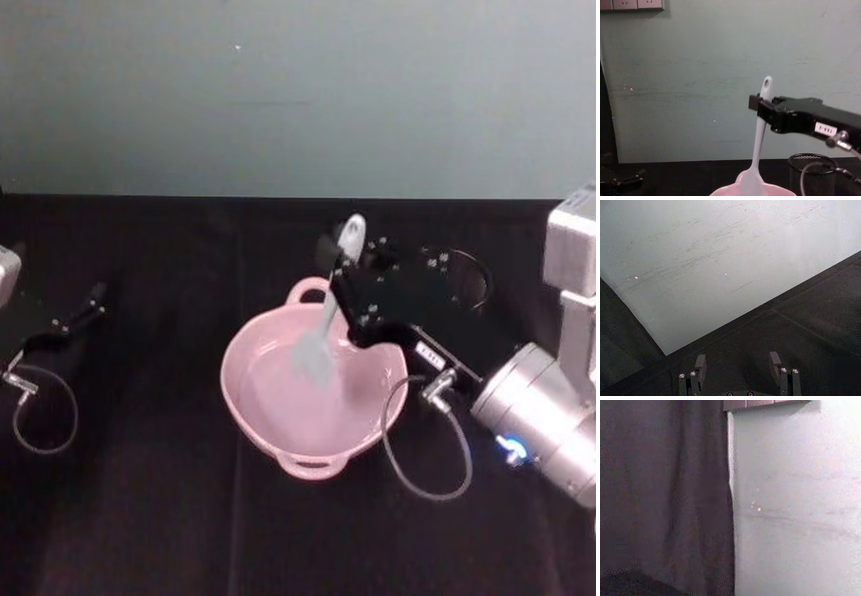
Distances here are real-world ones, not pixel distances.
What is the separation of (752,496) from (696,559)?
0.276 meters

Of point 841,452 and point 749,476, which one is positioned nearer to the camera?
point 841,452

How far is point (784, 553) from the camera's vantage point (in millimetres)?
909

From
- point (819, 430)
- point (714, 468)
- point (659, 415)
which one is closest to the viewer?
point (819, 430)

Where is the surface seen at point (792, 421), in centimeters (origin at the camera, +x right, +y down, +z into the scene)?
(16.4, -20.2, 84.7)

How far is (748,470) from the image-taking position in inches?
37.69

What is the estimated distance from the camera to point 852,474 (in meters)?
0.768

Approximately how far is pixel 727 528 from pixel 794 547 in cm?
21.4

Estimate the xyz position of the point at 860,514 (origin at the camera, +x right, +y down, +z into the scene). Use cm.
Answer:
(31.3, 4.2, 76.6)

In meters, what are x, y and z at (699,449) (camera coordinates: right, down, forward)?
(-0.097, -0.146, 0.936)

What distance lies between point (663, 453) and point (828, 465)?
1.486 ft

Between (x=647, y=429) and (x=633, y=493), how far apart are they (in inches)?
7.32

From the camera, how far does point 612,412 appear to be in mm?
788

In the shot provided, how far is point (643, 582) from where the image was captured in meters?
0.832

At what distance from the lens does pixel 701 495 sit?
3.155 feet

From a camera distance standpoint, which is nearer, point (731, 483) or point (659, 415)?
point (659, 415)

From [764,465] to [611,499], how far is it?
0.453 meters

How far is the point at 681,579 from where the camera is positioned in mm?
980

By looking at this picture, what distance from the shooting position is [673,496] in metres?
0.930

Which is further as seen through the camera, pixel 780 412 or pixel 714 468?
pixel 714 468

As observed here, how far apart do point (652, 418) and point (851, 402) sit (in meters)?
0.509

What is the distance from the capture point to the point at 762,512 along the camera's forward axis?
94.2 centimetres

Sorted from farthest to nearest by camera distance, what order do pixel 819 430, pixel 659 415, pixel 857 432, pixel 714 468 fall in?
pixel 714 468, pixel 659 415, pixel 819 430, pixel 857 432
